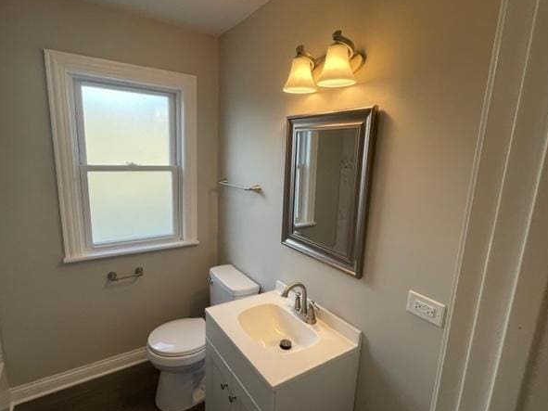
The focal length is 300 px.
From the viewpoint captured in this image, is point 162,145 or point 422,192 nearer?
point 422,192

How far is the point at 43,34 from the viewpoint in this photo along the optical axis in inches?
66.1

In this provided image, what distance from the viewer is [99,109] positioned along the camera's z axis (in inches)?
77.5

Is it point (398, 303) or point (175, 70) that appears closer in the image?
point (398, 303)

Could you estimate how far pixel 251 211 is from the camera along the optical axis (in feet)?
6.82

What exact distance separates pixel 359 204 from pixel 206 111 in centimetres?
154

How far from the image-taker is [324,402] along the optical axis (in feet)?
4.19

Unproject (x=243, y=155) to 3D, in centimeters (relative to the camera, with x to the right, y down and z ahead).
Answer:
(-22, -35, 210)

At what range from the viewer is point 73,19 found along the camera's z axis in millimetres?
1753

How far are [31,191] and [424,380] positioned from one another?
7.39 ft

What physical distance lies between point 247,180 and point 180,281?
1.03 metres

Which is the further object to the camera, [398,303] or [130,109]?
[130,109]

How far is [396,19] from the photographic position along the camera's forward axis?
44.2 inches

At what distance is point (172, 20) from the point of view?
200cm

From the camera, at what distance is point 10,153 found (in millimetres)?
1666

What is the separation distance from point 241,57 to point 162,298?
1.89 m

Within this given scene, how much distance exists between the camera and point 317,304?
1.56 m

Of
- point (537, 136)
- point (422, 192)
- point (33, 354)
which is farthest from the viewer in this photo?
point (33, 354)

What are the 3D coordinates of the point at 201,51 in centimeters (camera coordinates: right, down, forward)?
(-54, -114, 222)

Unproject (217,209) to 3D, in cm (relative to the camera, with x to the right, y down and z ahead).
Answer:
(-48, 3, 251)

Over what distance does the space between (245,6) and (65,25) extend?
42.0 inches

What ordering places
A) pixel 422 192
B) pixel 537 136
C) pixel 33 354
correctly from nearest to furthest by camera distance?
pixel 537 136 → pixel 422 192 → pixel 33 354

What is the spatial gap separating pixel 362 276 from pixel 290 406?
0.60 m
